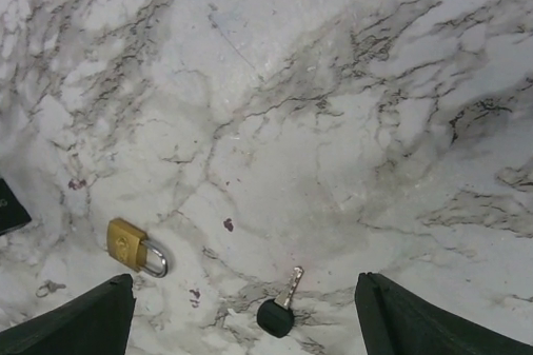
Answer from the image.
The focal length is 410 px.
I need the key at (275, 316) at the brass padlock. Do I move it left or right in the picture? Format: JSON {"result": "left"}
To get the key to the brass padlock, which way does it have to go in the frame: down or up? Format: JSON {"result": "up"}
